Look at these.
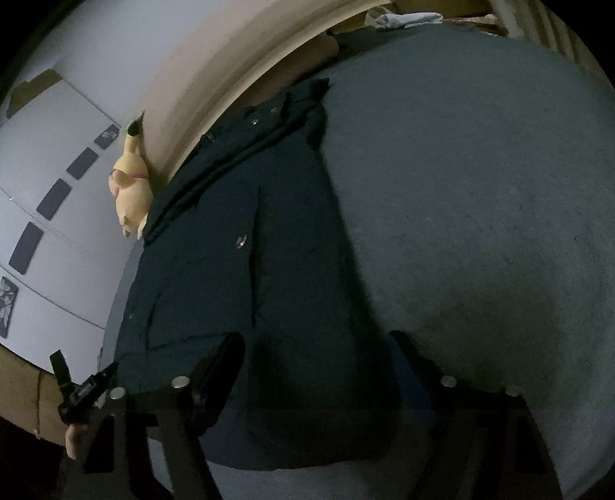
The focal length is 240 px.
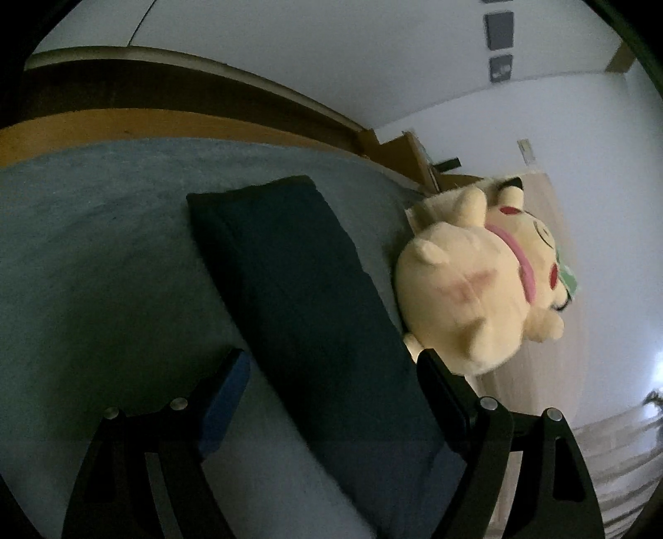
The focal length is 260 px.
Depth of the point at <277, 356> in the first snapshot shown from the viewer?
Roughly 12.9 centimetres from the viewpoint.
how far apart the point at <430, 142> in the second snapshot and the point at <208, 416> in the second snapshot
It's about 199.1 centimetres.
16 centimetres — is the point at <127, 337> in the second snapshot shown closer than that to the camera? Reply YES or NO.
YES
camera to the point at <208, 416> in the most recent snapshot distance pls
Around 6.9 centimetres.
